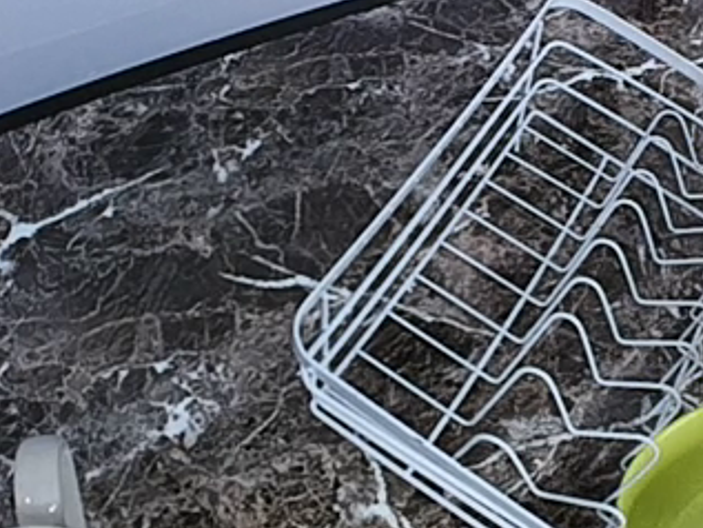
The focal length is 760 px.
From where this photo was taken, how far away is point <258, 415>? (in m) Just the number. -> 0.412
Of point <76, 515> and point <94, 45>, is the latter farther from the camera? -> yep
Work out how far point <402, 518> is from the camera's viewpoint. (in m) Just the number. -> 0.394
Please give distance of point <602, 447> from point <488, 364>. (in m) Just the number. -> 0.085
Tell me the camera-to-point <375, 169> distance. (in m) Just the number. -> 0.507
